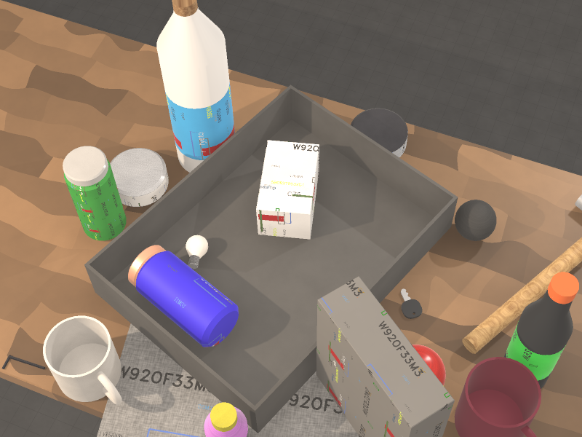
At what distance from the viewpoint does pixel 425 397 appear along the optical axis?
3.204 feet

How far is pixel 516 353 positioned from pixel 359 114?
0.447 metres

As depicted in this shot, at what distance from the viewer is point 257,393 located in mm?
1197

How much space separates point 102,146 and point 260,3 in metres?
1.169

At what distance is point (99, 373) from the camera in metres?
1.145

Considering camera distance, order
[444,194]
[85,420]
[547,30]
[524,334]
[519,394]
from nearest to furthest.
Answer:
[524,334]
[519,394]
[444,194]
[85,420]
[547,30]

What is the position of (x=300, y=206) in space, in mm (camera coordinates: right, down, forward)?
(12, -16, 1272)

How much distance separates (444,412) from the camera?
0.988 m

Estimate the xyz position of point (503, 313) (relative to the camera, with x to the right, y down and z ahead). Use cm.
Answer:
(27.5, 12.3, 122.9)

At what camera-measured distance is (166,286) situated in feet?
3.966

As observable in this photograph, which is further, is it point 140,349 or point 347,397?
point 140,349

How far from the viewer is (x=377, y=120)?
4.567ft

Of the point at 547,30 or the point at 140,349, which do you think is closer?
the point at 140,349

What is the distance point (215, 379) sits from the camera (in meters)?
1.141

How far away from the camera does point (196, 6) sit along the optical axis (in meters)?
1.155

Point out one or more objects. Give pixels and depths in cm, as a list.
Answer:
- hex key (22,361): 122.7 cm

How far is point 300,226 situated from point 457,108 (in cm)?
109.1

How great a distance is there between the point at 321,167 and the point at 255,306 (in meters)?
0.246
